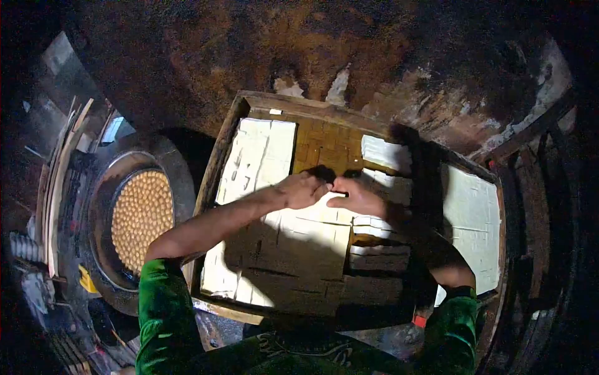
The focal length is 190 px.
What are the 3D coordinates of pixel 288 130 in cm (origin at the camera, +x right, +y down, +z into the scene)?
(-3.3, -16.6, 51.5)

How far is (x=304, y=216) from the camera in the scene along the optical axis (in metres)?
0.455

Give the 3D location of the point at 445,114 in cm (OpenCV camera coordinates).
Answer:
(74.8, -38.9, 72.6)

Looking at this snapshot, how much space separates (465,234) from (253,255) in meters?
0.732

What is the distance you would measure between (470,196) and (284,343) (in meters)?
0.835

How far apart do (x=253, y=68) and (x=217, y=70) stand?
20.6 centimetres

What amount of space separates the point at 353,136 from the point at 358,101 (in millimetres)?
385

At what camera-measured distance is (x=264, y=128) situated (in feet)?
1.693

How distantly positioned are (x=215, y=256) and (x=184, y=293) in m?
0.183

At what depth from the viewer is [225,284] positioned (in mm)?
391

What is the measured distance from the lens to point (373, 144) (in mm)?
522

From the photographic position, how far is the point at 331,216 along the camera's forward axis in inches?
18.22

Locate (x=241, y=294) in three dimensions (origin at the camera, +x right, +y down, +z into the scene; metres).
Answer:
(-0.139, 0.244, 0.389)

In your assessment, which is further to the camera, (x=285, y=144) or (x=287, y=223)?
(x=285, y=144)

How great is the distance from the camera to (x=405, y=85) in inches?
25.35

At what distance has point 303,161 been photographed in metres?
0.508

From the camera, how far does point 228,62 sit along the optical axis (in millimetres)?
696

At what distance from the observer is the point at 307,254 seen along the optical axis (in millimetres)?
429

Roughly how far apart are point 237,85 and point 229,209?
0.722m
